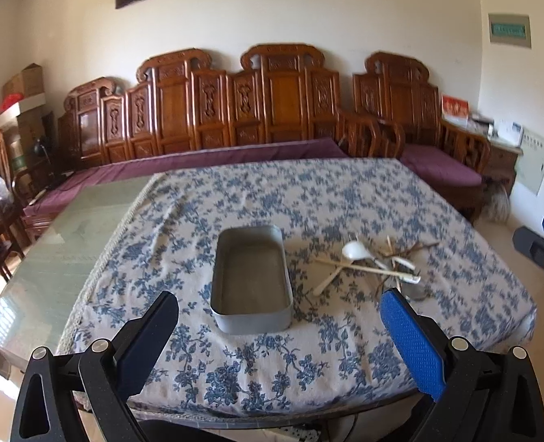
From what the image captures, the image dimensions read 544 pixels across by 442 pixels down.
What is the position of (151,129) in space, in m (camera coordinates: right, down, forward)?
(-0.806, -0.605, 1.445)

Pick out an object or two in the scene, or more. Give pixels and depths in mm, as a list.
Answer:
- blue-flowered tablecloth (300, 197): 703 mm
- empty grey metal tin (251, 283): 450 mm

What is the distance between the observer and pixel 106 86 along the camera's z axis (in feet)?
4.246

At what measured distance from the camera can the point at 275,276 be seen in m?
0.460

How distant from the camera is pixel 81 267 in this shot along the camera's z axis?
1.577 ft

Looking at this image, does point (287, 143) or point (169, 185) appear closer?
point (169, 185)

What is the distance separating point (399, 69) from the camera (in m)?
1.343

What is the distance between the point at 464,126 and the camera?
4.419ft

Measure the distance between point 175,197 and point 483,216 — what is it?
1996 millimetres

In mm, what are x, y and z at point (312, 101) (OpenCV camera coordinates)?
(248, -757, 1438)

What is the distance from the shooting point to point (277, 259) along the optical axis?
19.65 inches

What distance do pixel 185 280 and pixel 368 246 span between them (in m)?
0.388

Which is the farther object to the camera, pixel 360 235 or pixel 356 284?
pixel 360 235

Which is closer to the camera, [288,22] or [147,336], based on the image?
[147,336]

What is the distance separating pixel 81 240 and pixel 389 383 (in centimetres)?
80.3

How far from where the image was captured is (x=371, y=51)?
1.325 m

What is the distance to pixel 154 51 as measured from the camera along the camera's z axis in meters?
1.254

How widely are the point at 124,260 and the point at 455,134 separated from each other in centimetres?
190.9
